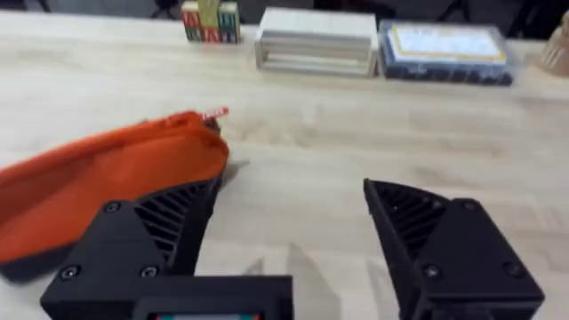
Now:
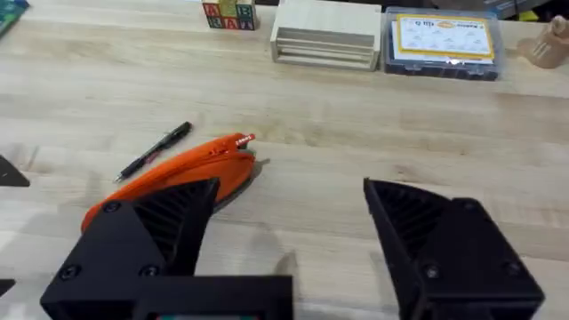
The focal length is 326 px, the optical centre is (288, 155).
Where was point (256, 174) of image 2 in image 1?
[230, 178]
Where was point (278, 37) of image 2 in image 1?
[263, 38]
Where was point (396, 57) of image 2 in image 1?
[397, 59]
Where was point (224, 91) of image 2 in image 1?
[198, 94]
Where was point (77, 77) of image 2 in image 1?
[24, 81]
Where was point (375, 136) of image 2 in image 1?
[382, 137]
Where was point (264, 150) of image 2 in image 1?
[243, 151]
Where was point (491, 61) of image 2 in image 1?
[504, 62]
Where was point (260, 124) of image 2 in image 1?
[240, 125]
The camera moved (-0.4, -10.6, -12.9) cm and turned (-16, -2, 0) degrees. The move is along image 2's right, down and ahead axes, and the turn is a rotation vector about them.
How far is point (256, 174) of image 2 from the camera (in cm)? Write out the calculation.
In image 1: (230, 178)
Lens distortion: small
Corrected for the turn = (230, 178) rotated by (16, 2, 0) degrees = (241, 86)
Parallax in y = 86 - 174 = -88 px
Pixels from centre = 86 - 155 = -69 px
Depth = (focal length × move down - pixels from centre × move ahead) / parallax = (326 × (-10.6) - (-69) × (-12.9)) / (-88) = (-3455.6 - 890.1) / (-88) = -4345.7 / (-88) = 49.4 cm
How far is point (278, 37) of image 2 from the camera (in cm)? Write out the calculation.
In image 1: (263, 38)
Lens distortion: small
Corrected for the turn = (263, 38) rotated by (16, 2, 0) degrees = (271, -79)
Parallax in y = -79 - 37 = -116 px
Pixels from centre = -79 - 155 = -234 px
Depth = (focal length × move down - pixels from centre × move ahead) / parallax = (326 × (-10.6) - (-234) × (-12.9)) / (-116) = (-3455.6 - 3018.6) / (-116) = -6474.2 / (-116) = 55.8 cm
